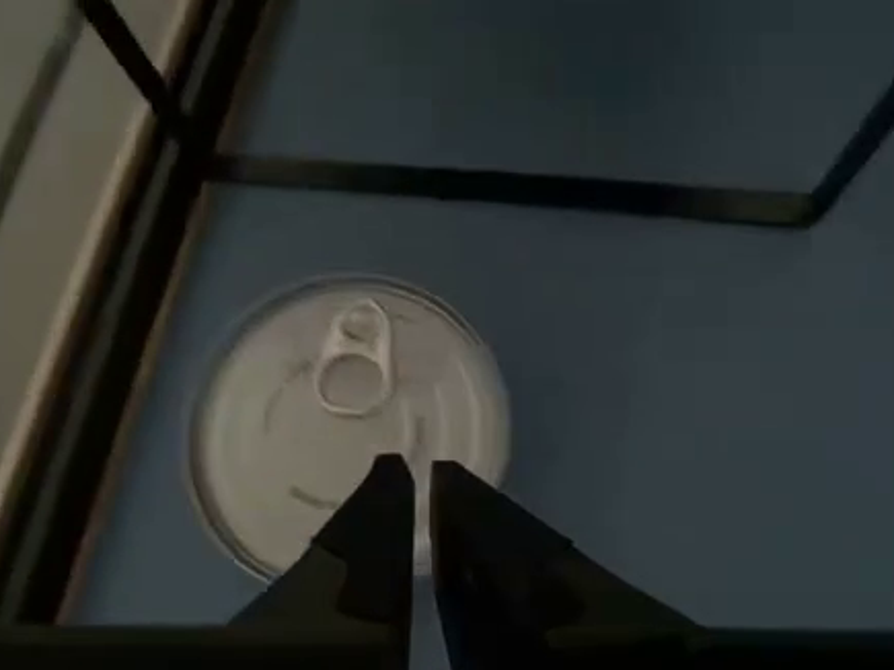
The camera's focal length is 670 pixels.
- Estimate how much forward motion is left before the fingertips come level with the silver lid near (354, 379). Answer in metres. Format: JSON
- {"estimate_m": 0.072}
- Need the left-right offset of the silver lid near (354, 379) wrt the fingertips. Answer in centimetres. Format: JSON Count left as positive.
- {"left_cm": 1.5}
